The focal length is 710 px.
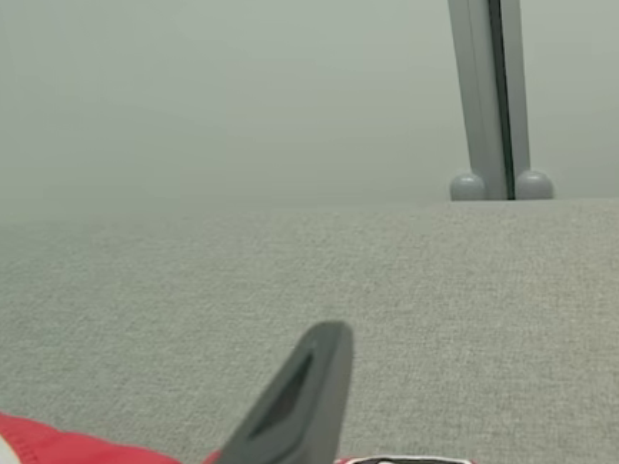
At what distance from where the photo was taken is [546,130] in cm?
67.3

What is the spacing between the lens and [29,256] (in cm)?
50.7

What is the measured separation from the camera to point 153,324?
383mm

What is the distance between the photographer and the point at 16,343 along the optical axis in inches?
15.72

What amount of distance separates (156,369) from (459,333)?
0.466ft

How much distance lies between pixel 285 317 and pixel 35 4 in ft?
1.900

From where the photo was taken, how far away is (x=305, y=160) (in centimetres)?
78.8

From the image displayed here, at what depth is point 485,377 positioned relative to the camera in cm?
28.0

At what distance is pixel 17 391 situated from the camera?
1.175 feet

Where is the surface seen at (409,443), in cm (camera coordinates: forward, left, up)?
(26.0, -3.7, -8.1)

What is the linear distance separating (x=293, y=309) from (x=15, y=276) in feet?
0.667

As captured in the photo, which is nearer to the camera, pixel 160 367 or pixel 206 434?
pixel 206 434

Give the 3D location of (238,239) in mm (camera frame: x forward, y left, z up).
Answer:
(462, 42, -5)

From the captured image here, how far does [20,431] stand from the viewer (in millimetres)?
285

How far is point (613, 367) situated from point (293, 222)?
0.832 ft

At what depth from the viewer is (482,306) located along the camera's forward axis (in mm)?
325

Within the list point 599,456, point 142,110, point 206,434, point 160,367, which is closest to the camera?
point 599,456

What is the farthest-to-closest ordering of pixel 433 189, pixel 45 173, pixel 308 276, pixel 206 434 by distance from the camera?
1. pixel 45 173
2. pixel 433 189
3. pixel 308 276
4. pixel 206 434

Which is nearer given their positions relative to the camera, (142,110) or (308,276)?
(308,276)

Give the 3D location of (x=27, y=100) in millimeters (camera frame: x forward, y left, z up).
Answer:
(876, 297, 140)

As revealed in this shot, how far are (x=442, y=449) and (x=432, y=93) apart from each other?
49.8cm

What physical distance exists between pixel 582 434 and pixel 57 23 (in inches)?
28.44

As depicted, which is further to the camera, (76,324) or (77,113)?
(77,113)
